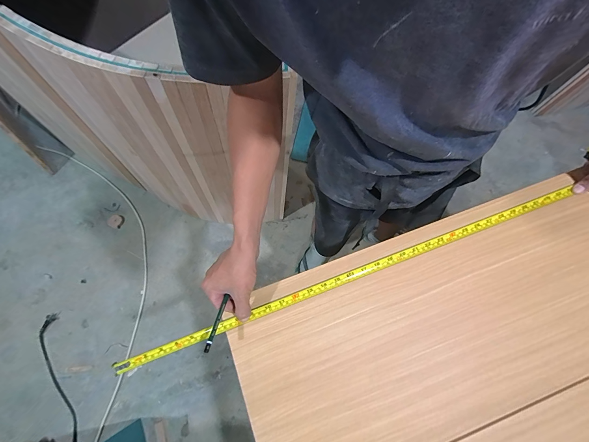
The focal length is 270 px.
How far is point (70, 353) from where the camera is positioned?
3.908ft

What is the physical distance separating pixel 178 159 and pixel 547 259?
0.952 metres

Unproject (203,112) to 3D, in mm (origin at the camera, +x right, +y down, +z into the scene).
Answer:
(-218, -259, 656)

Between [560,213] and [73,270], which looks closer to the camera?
[560,213]

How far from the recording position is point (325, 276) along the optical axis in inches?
18.80

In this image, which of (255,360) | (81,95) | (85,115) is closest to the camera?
(255,360)

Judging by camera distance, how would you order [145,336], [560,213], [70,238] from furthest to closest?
[70,238] > [145,336] > [560,213]

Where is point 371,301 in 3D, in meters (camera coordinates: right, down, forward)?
(0.131, 0.137, 0.464)

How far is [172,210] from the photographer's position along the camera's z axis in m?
1.450

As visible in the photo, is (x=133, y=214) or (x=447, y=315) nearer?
(x=447, y=315)

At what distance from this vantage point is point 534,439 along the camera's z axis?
40.6cm

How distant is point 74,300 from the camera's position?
127.8 centimetres

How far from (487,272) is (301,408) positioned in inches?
15.34

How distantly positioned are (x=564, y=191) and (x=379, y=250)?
0.396 m

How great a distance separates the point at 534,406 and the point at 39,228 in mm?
1991

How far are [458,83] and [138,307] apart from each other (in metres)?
1.445

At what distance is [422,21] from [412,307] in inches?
16.01

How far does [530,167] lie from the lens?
196.2cm

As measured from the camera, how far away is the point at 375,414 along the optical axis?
41.1cm

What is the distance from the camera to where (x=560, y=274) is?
0.490 m

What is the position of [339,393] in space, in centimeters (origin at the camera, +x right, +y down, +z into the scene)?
(6.9, 26.4, 42.1)

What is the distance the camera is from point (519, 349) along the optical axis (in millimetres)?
444

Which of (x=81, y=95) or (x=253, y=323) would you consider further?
(x=81, y=95)
